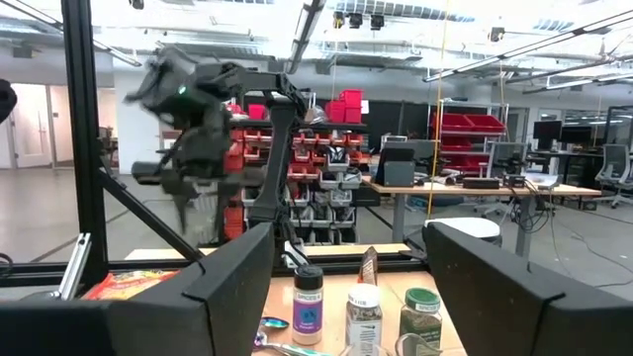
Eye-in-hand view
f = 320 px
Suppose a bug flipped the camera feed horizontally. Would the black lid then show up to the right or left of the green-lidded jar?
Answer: Right.
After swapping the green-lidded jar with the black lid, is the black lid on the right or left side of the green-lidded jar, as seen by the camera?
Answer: Right.
